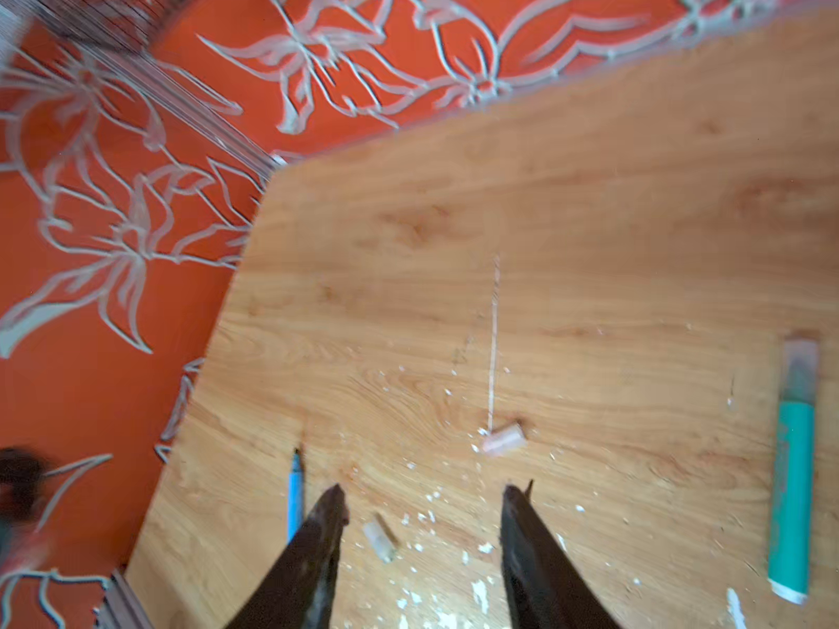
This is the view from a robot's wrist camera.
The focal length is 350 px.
hand lateral shift for the pen cap at 504,438: right by 7 cm
side offset the green pens at 792,490: right by 21 cm
